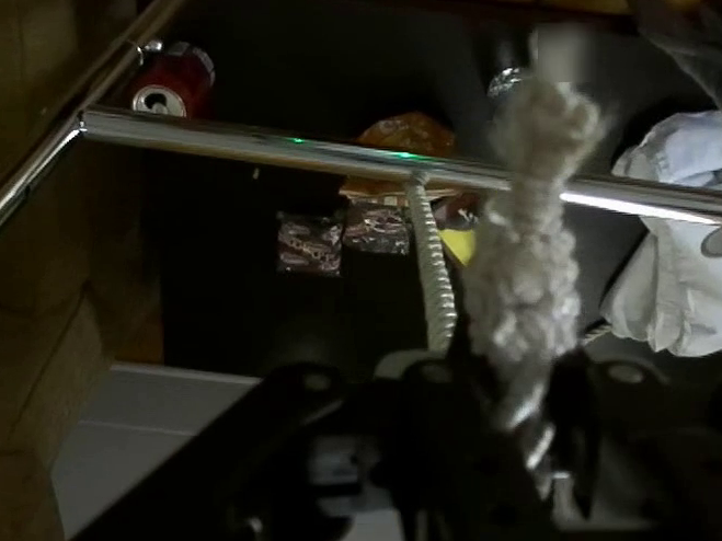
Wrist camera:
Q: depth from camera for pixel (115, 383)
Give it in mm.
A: Its depth is about 1776 millimetres.
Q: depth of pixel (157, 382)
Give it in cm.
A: 179.3 centimetres from the camera.
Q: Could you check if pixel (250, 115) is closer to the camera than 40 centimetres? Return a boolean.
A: False
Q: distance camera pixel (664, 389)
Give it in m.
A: Approximately 0.127 metres.
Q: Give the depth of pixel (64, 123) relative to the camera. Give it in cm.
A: Approximately 47.7 centimetres.
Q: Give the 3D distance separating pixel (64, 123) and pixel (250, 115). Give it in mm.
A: approx 457 millimetres
